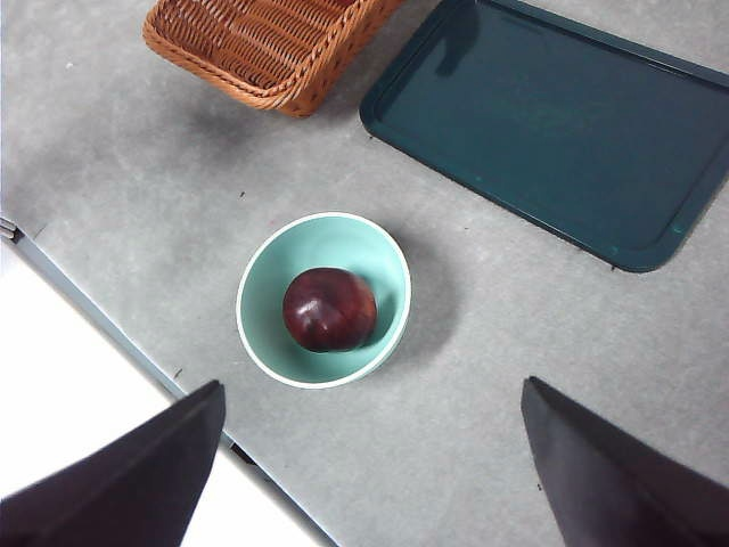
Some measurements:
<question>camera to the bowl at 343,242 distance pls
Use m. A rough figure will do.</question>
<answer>0.38 metres.</answer>
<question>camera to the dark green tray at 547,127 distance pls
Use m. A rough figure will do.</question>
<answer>0.39 metres.</answer>
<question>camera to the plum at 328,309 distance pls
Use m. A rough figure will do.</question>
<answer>0.33 metres.</answer>
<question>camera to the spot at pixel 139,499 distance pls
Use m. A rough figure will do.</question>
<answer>0.09 metres.</answer>
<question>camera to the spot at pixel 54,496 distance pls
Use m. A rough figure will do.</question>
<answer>0.08 metres.</answer>
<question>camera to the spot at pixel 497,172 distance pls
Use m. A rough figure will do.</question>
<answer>0.39 metres.</answer>
